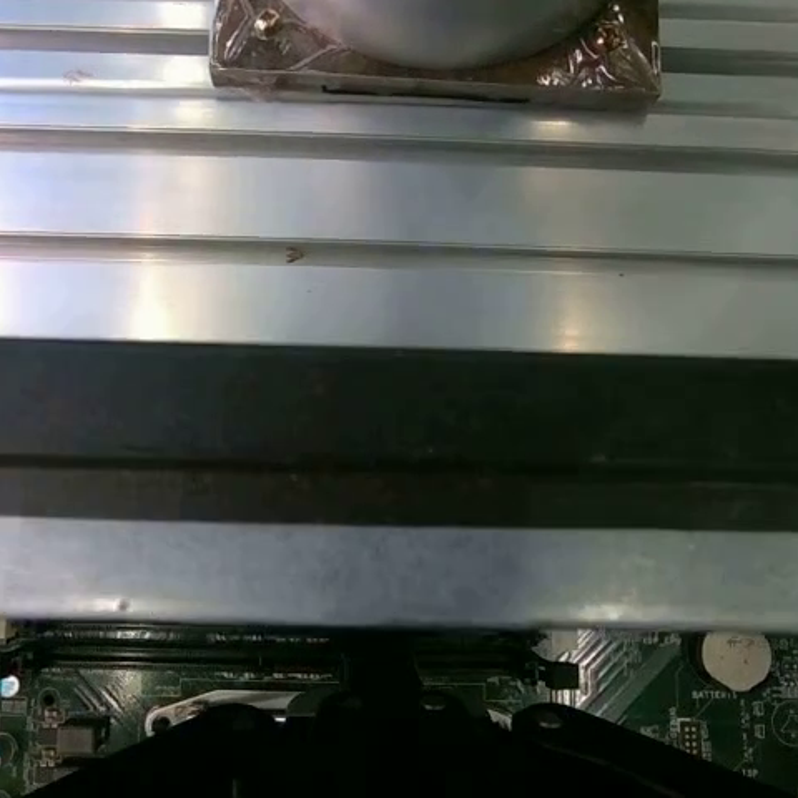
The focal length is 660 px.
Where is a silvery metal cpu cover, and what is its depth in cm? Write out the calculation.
Pixel: (544, 50)
Opposite edges: (211, 54), (659, 54)
Span in the image = 659 - 211 = 448 px
Physical span ≈ 15.8 cm
Depth = focal length × physical span / span in the image = 660 × 15.8 / 448 = 23.3 cm
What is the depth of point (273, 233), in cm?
23.1
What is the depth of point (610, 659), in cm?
18.7
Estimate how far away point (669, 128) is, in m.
0.239
